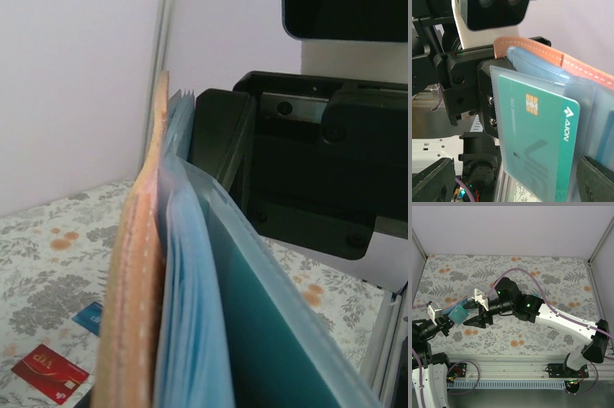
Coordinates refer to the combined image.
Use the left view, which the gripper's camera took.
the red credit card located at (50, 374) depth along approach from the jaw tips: 254 millimeters
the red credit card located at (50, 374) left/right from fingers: left by 145 millimeters
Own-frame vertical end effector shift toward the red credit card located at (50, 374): down
